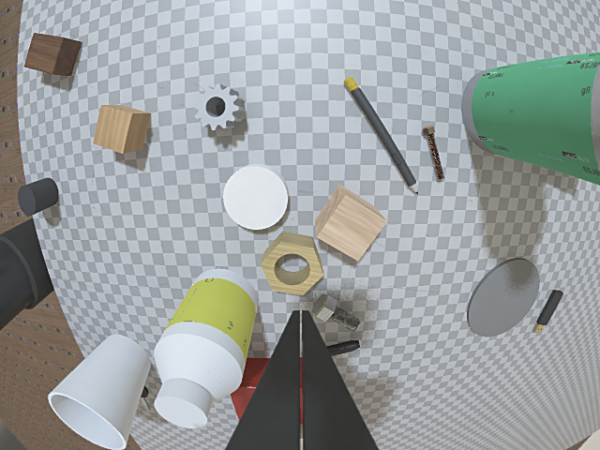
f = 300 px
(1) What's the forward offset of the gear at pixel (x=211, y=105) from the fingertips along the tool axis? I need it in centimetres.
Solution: 7.5 cm
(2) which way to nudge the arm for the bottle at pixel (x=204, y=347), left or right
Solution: left
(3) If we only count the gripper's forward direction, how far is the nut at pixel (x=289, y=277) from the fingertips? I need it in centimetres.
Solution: 7.0 cm
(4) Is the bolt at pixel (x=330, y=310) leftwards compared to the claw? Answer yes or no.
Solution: no
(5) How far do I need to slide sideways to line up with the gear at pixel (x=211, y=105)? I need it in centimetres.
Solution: 5.7 cm left
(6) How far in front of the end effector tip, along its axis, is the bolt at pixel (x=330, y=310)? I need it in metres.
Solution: 0.060 m
